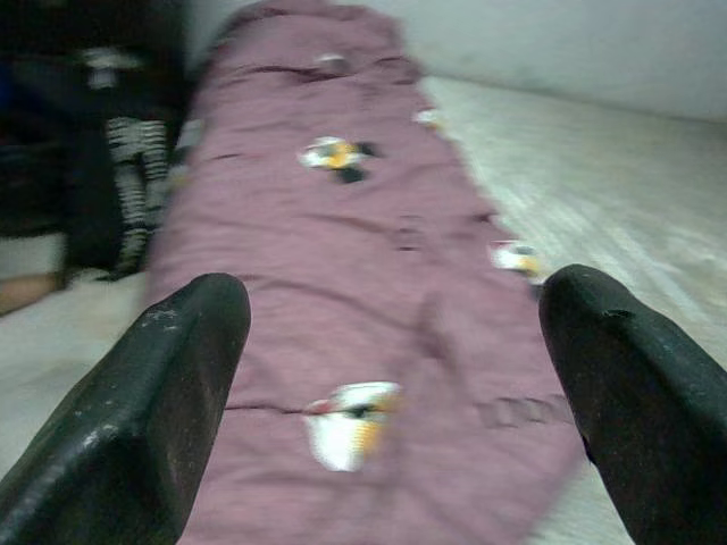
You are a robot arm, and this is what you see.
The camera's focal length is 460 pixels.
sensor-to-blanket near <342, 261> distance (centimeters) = 53
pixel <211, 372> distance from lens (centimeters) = 8
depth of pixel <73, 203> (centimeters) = 96
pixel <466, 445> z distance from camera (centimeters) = 33
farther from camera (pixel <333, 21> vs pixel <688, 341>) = pixel <333, 21>
